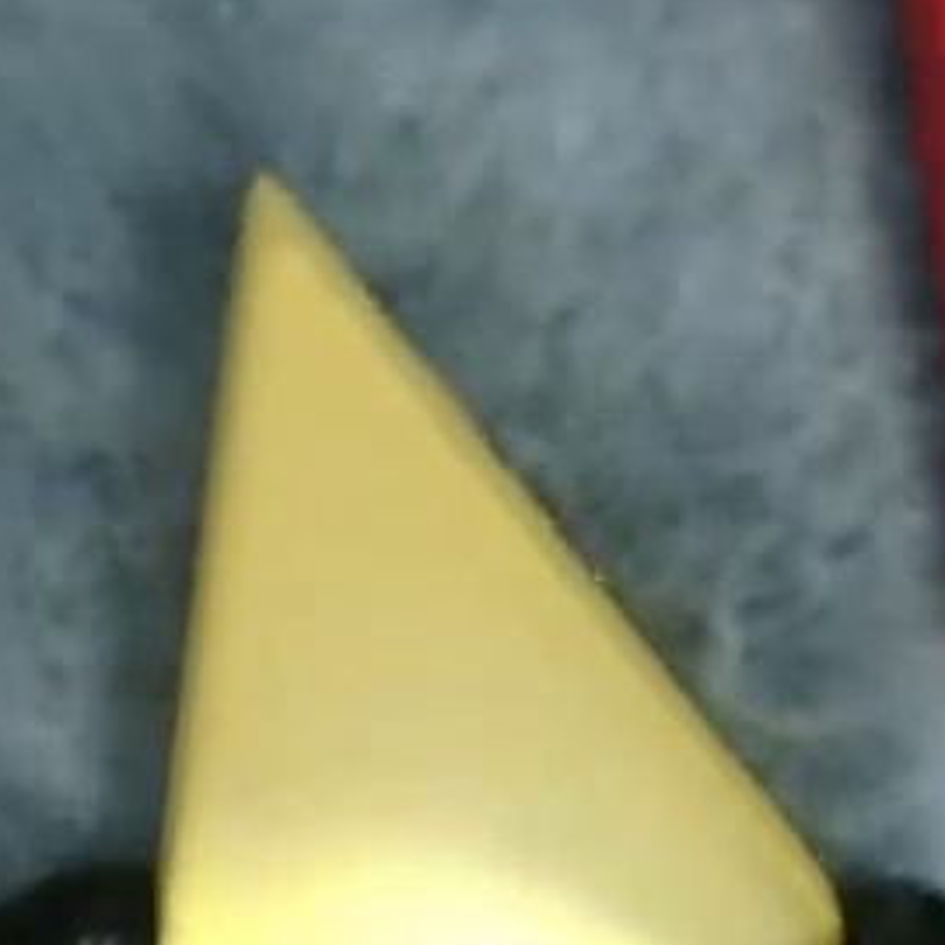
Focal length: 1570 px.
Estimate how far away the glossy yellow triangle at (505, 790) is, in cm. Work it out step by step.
Actual size ≈ 4.0 cm
Edge pixels: (174, 749), (789, 826)
Apparent size = √((789 − 174)² + (826 − 749)²) = 620 px
Distance from the camera = focal length × actual size ÷ apparent size = 1570 × 4.0 ÷ 620 = 10.1 cm
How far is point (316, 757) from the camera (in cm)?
9.7
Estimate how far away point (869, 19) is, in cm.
7.9
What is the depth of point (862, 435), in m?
0.09
